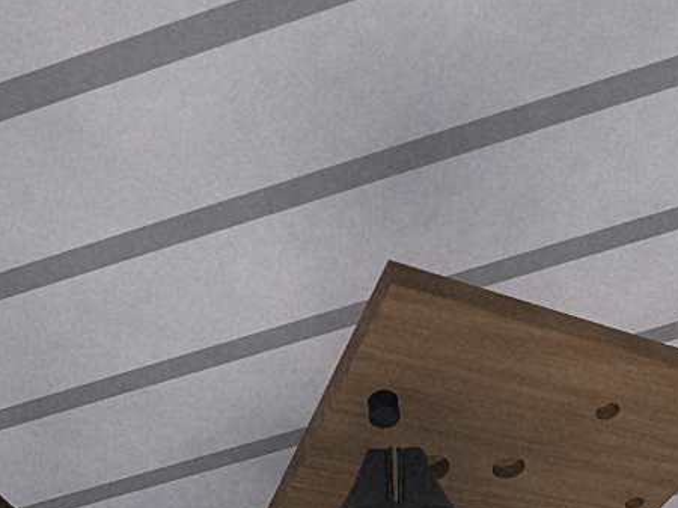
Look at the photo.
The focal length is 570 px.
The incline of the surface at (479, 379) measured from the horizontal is 0 degrees.
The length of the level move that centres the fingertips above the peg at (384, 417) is 0.3 cm.
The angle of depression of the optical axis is 57 degrees.
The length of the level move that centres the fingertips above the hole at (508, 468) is 6.0 cm.
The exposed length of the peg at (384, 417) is 0.7 cm.
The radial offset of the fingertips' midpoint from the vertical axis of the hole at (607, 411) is 7.7 cm.
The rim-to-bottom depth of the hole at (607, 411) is 0.5 cm.
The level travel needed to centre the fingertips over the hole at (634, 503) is 11.9 cm.
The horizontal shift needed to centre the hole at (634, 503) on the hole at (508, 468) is 6.0 cm.
